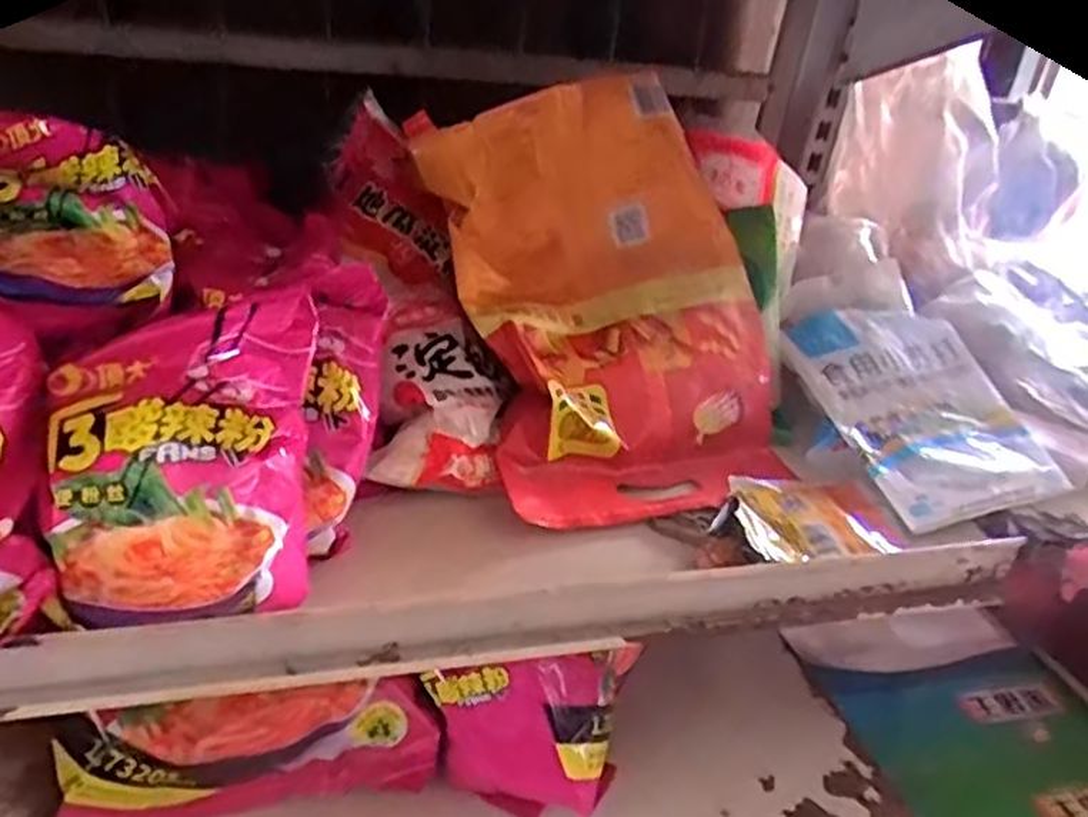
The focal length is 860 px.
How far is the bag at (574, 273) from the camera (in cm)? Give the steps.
Edges: (545, 88), (663, 516)
True size ~ 27.9 cm
Size in pixels = sqrt((663 - 545)**2 + (516 - 88)**2) = 444 px
Depth = focal length * true size / size in pixels = 860 * 27.9 / 444 = 54.0 cm
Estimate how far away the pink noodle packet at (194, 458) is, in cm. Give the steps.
Edges: (178, 314), (178, 621)
True size ~ 13.7 cm
Size in pixels = 621 - 314 = 307 px
Depth = focal length * true size / size in pixels = 860 * 13.7 / 307 = 38.4 cm
